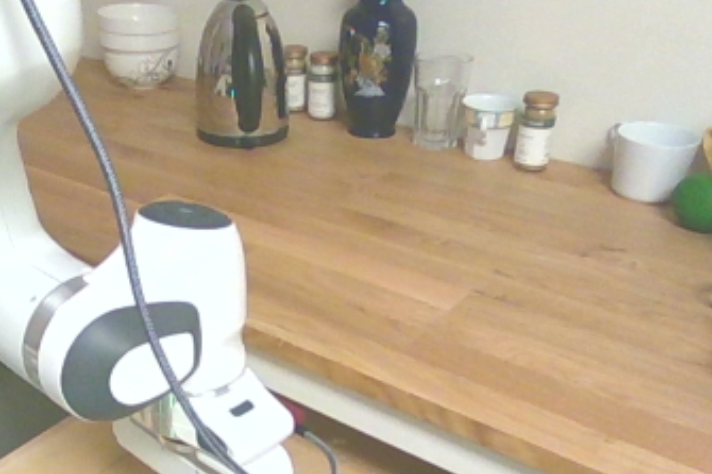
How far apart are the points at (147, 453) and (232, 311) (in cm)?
19.0
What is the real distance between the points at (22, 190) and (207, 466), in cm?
25.9
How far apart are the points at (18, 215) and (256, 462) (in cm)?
25.1
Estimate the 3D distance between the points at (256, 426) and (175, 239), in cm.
15.6
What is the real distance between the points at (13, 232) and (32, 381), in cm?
10.8
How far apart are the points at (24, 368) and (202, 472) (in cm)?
18.1
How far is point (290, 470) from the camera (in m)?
0.643
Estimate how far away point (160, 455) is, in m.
0.718
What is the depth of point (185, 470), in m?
0.694
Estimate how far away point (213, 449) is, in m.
0.624
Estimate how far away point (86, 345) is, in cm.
52.9
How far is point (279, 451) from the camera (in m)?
0.641
